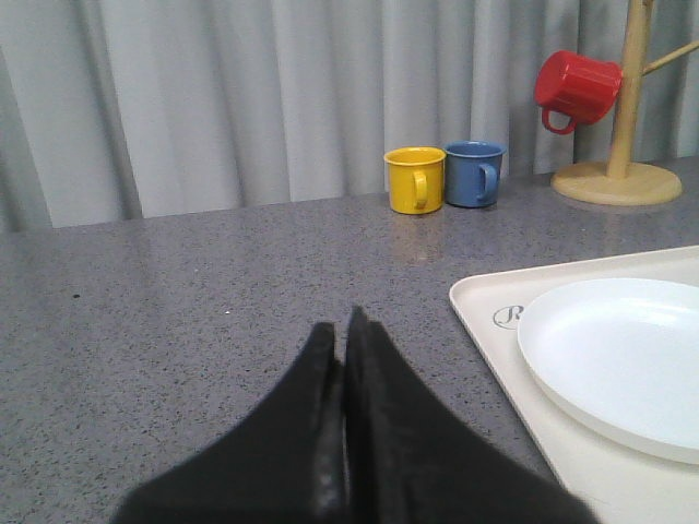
The distance between the lens and the point at 147,72 is 654 millimeters.
The distance between the lens and the point at 98,206 is 714 millimeters.
The distance between the lens and the point at 21,141 is 681 millimeters.
